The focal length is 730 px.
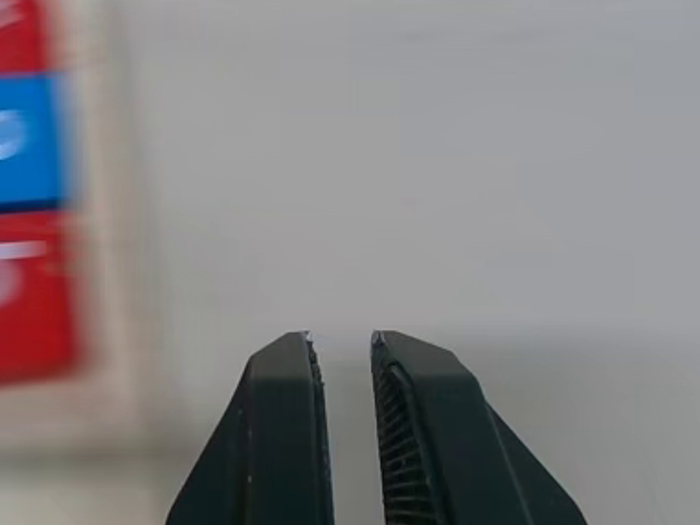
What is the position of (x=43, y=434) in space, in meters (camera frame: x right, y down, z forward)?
(-0.052, 0.029, 0.118)

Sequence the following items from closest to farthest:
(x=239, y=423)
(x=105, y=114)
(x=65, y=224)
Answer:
(x=239, y=423), (x=65, y=224), (x=105, y=114)

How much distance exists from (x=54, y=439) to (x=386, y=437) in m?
0.062

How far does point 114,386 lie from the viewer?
0.125 metres

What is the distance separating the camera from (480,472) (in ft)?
0.228

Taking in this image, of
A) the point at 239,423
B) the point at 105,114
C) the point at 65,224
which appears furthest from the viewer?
the point at 105,114

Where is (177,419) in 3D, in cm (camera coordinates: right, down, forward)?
(-3.1, 2.8, 12.5)

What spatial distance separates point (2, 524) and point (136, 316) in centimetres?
4.3

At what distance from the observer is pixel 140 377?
0.417 feet

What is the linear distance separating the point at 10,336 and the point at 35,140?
41 millimetres

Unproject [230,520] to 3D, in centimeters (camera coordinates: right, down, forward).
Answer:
(-1.1, 2.3, 6.4)

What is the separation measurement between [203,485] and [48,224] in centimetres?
7.9

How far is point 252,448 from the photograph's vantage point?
0.069 m

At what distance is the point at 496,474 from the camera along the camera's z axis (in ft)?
0.229

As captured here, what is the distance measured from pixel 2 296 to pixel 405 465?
80 mm

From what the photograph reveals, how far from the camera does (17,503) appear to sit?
111mm

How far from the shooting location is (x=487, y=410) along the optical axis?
3.07 inches

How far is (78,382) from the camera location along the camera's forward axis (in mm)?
124

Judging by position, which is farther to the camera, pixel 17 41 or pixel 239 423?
pixel 17 41

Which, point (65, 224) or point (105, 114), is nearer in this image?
point (65, 224)

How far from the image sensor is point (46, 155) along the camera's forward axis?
135 mm
